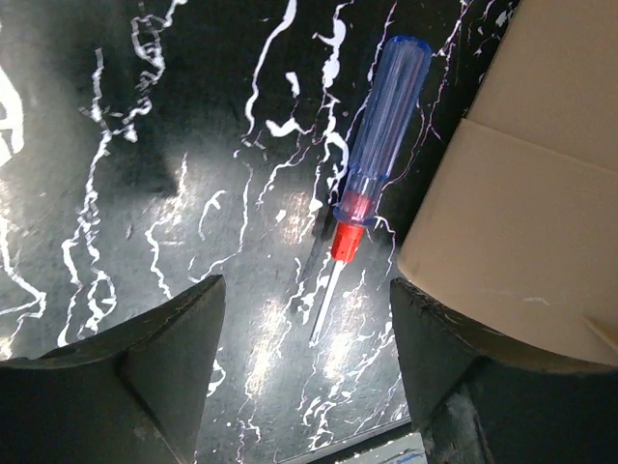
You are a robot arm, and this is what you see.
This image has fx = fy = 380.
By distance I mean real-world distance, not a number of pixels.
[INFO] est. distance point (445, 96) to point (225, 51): 13 centimetres
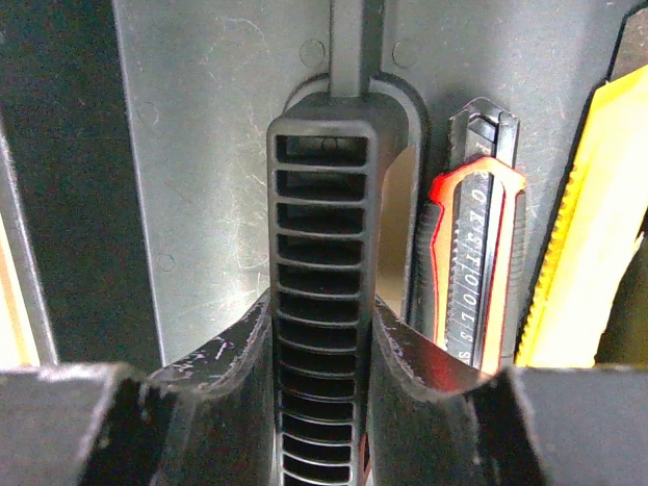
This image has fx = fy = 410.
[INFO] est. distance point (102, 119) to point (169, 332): 9 centimetres
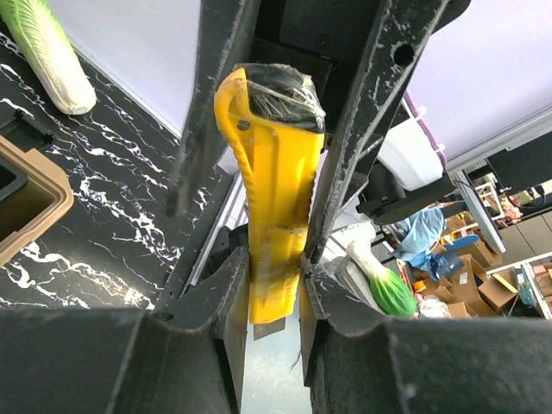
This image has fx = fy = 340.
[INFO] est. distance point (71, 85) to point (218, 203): 37 centimetres
